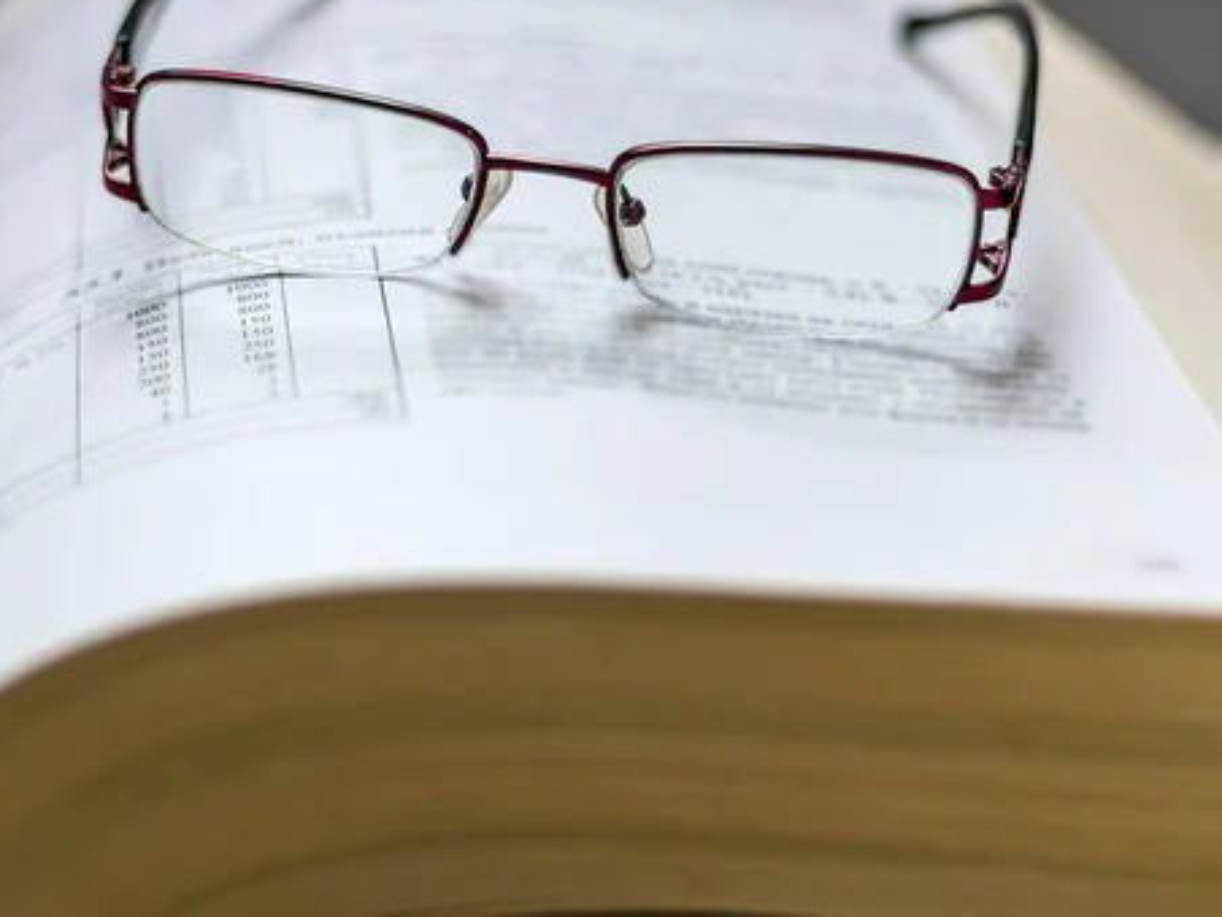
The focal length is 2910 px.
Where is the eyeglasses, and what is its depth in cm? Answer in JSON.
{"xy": [644, 196], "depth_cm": 42.4}
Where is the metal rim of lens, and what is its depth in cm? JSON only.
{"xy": [809, 158], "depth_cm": 43.0}
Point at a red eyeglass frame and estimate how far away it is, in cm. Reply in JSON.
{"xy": [579, 171], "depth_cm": 41.4}
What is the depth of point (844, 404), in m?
0.394
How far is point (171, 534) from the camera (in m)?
0.368
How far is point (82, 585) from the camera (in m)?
0.366
